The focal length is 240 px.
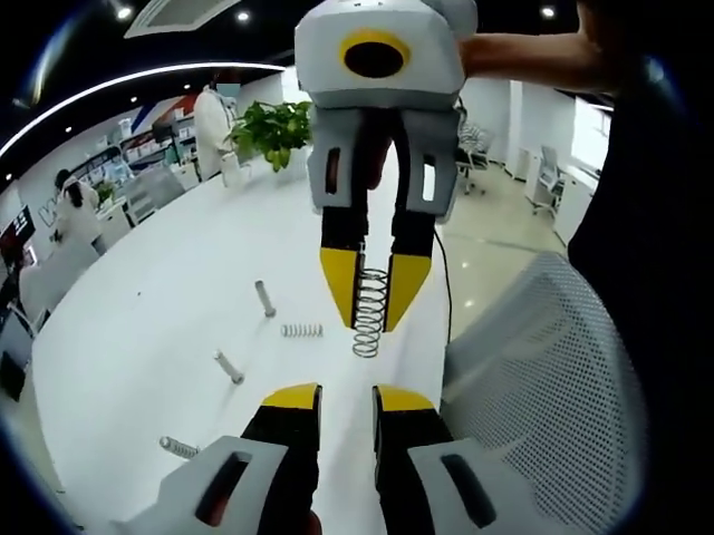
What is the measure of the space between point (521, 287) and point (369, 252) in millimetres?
279

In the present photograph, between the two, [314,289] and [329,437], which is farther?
[314,289]

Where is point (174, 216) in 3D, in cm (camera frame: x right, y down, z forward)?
(-68.0, -23.5, 70.3)

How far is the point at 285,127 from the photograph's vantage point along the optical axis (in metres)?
0.64

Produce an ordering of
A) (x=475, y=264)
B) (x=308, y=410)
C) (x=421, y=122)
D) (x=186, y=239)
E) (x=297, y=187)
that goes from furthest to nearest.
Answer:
(x=475, y=264)
(x=297, y=187)
(x=186, y=239)
(x=421, y=122)
(x=308, y=410)

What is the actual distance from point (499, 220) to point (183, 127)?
6131 mm

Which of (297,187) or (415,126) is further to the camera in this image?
(297,187)

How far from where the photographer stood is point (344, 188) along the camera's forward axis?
11.8 cm

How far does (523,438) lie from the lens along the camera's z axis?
0.411ft

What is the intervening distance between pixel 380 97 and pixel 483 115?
5476mm

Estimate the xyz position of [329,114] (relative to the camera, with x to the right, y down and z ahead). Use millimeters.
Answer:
(-12, -89, 107)

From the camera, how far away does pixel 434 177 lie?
108 millimetres

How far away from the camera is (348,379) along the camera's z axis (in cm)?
24.1

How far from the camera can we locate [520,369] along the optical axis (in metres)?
0.16

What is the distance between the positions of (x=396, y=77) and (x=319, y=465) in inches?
11.14

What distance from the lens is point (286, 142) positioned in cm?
67.9

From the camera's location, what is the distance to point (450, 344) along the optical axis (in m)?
0.27

